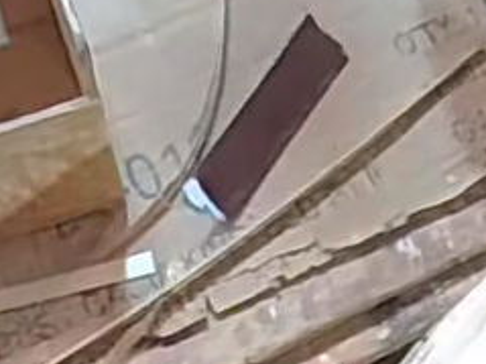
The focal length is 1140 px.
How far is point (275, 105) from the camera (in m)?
0.640
